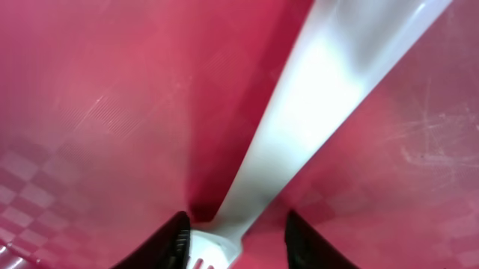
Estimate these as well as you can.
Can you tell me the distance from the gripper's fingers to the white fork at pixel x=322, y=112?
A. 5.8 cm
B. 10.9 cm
A
